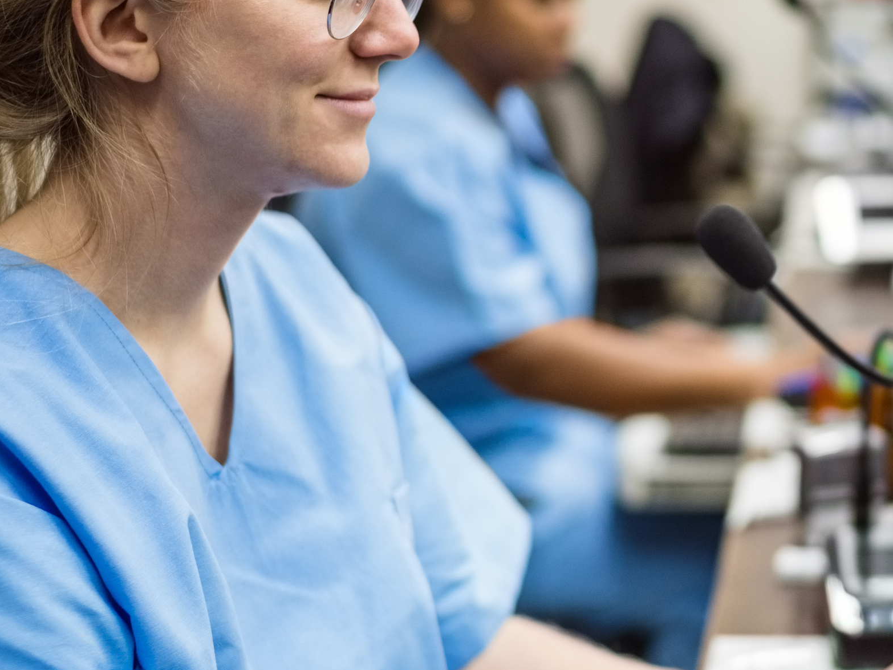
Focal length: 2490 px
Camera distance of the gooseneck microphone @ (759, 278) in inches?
51.2 in
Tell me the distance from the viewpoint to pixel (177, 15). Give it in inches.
38.9 in
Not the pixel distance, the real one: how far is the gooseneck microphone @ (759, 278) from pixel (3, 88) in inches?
17.0 in
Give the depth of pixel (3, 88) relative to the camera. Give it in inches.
39.9 in
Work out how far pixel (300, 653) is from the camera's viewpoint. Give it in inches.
41.0 in
